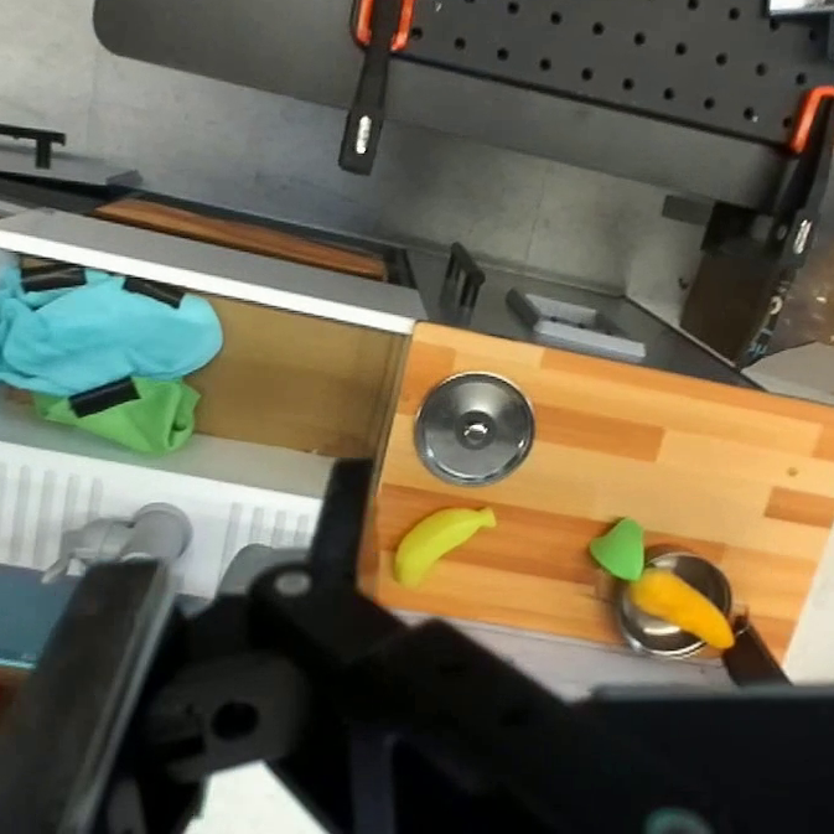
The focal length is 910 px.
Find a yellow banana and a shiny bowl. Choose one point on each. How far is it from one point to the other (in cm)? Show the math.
Yellow banana: pixel (447, 528), depth: about 75.6 cm
Shiny bowl: pixel (656, 637), depth: about 79.9 cm
Offset in the image plane: about 20.9 cm
Depth offset = 79.9 - 75.6 = 4.3 cm
Straight-line distance = sqrt(offset in the image plane^2 + depth offset^2) = sqrt(20.9^2 + 4.3^2) = 21.3 cm
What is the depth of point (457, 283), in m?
0.958
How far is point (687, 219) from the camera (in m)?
0.721
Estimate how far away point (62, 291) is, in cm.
70.8
